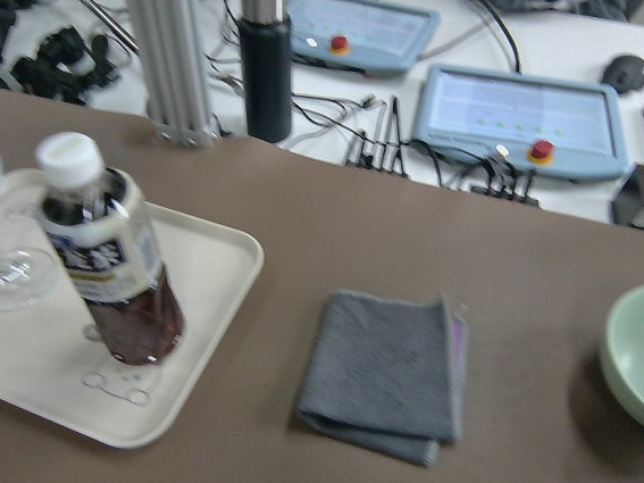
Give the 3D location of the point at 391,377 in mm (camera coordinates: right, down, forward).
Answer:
(58, 113, 436)

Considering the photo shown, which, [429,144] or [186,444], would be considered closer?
[186,444]

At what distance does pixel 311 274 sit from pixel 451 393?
174 millimetres

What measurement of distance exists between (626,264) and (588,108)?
40.4cm

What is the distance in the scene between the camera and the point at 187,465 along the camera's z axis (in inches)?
15.64

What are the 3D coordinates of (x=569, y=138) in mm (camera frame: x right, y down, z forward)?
(373, -156, 788)

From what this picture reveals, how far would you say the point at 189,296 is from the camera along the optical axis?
19.69 inches

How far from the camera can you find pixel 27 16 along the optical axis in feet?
3.170

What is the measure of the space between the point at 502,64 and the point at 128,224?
2.683 ft

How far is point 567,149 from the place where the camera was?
0.768 m

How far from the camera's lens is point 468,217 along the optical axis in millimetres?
577

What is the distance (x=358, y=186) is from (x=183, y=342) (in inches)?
10.45

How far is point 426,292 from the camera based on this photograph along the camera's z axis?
1.669 ft

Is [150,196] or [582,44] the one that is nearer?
[150,196]

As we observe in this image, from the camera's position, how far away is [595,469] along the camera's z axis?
1.309ft

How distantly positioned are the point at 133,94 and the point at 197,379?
53.7cm

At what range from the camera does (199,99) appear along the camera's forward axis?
553 mm

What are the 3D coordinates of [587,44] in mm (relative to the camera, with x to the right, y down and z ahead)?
(508, -376, 997)

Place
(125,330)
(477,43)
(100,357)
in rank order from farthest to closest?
(477,43) → (100,357) → (125,330)

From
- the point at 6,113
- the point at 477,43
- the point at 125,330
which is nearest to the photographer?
the point at 125,330

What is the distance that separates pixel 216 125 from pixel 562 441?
47.9 centimetres

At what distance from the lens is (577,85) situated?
33.98 inches

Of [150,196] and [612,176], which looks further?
[612,176]
